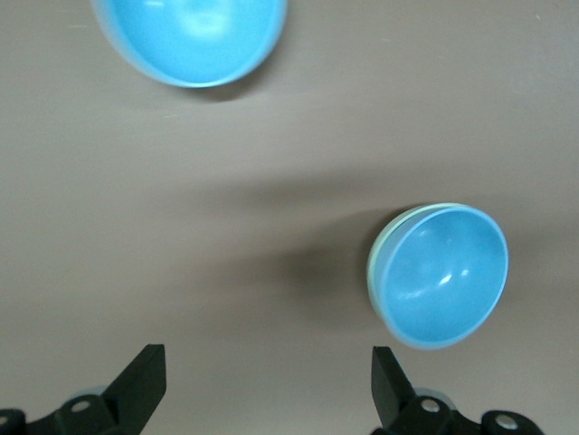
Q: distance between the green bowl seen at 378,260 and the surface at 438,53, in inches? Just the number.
8.1

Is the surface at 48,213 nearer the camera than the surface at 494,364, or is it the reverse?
surface at 48,213

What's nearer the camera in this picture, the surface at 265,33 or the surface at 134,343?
surface at 265,33

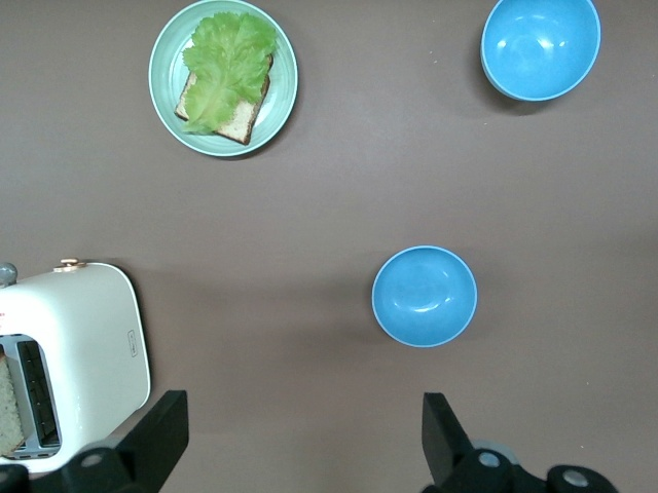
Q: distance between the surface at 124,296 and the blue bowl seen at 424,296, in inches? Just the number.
16.5

